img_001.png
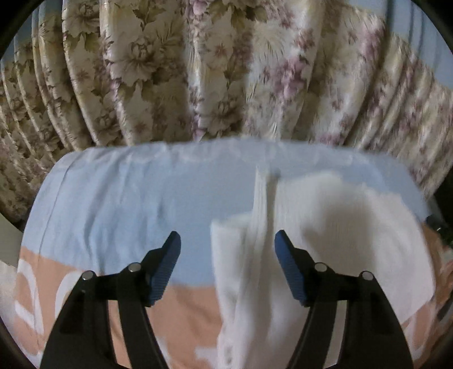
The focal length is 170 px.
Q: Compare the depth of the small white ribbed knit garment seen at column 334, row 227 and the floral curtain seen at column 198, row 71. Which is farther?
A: the floral curtain
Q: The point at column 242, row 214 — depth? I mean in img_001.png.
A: 230 millimetres
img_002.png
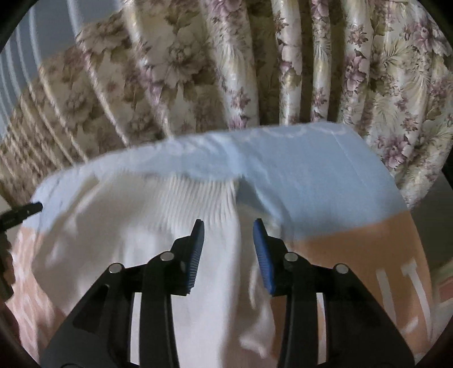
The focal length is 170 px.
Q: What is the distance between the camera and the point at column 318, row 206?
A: 203 millimetres
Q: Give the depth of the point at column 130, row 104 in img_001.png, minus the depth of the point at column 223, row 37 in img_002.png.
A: 71 millimetres
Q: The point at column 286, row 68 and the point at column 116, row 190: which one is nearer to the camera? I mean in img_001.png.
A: the point at column 116, row 190
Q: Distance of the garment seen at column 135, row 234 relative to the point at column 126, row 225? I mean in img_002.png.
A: 28 millimetres
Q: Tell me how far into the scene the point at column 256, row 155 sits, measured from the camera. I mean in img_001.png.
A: 304 millimetres
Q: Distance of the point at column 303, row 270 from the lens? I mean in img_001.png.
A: 74 millimetres
